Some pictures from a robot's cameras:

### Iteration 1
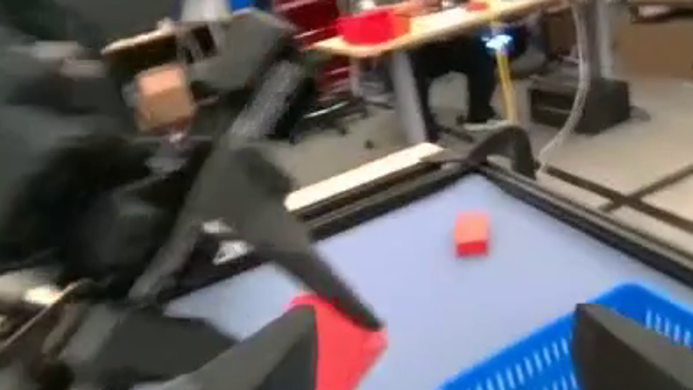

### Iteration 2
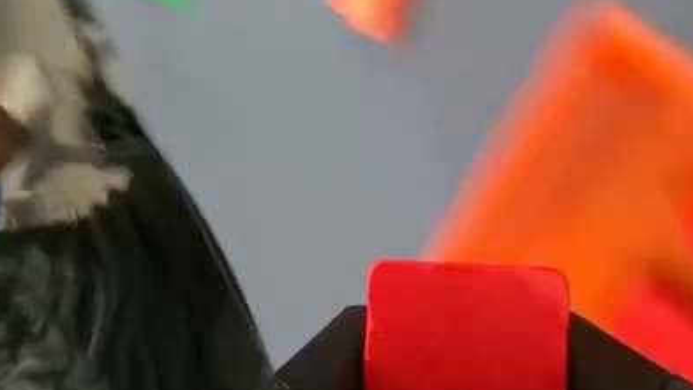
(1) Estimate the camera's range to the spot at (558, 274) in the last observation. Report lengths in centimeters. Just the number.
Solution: 8
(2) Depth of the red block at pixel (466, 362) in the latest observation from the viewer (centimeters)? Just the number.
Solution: 8
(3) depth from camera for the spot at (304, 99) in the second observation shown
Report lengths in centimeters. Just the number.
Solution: 31
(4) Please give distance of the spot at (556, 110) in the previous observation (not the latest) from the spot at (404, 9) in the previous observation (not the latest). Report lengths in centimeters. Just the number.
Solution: 107
